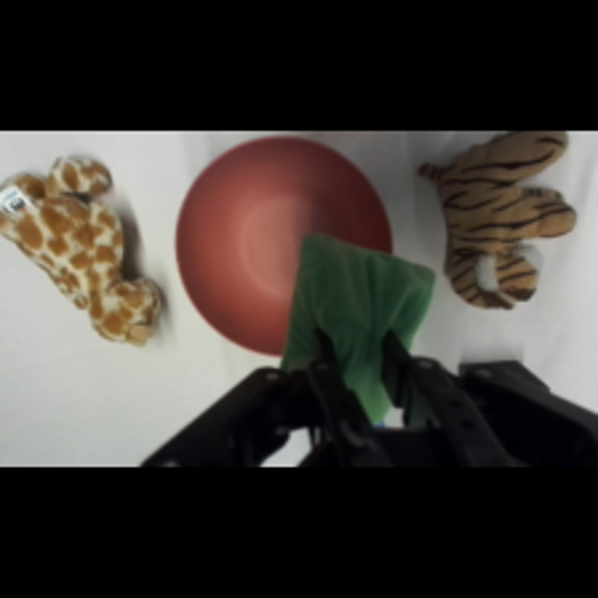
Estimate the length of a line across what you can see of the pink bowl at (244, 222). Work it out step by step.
Real size ≈ 17.5 cm
Edges: (195, 306), (349, 163)
Size in the image = √((349 − 195)² + (306 − 163)²) = 210 px
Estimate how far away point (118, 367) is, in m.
0.383
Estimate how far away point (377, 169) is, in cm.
28.9
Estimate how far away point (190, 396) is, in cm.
38.2
